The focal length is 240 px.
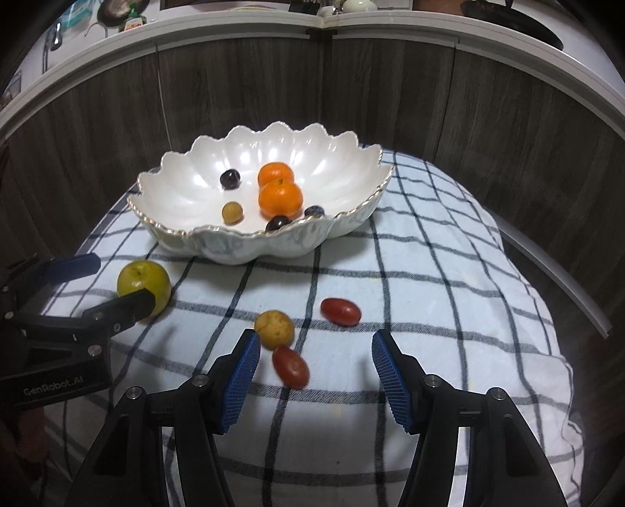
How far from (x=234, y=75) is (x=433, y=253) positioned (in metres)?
0.56

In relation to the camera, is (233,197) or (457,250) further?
(233,197)

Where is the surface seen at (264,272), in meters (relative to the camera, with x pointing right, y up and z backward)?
(-0.044, -0.003, -0.207)

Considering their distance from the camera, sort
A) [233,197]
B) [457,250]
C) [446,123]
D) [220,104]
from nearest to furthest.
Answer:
[457,250] < [233,197] < [446,123] < [220,104]

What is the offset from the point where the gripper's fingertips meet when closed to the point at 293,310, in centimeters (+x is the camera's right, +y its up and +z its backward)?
(-1.8, 0.6, -5.2)

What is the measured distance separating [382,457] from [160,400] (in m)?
0.12

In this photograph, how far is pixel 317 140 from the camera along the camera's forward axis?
31.5cm

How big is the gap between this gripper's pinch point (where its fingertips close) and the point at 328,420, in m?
0.05

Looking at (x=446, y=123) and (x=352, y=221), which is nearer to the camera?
(x=352, y=221)

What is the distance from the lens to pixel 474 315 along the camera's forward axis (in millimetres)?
171

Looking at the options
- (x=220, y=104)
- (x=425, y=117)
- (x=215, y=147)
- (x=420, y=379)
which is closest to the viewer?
(x=420, y=379)

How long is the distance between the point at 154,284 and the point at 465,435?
244 mm

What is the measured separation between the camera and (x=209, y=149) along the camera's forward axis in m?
0.30

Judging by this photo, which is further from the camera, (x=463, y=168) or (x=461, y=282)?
(x=463, y=168)

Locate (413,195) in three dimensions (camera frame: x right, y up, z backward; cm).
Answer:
(13.7, 10.3, -30.4)

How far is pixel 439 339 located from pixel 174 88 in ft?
2.02

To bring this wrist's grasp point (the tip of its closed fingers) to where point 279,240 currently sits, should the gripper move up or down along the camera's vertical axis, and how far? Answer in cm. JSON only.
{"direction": "up", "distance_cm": 5.6}

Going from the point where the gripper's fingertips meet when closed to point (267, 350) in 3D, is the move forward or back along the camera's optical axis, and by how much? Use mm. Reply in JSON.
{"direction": "forward", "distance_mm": 26}

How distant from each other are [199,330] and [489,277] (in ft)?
0.87

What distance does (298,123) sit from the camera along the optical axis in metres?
0.60

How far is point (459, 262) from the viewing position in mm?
214

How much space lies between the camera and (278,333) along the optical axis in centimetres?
14.6

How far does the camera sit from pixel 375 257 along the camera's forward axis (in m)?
0.22

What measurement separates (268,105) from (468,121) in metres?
0.47

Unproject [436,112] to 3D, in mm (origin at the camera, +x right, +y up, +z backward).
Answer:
(249, 323, -370)

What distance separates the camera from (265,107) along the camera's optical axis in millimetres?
510

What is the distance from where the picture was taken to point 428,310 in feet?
0.59
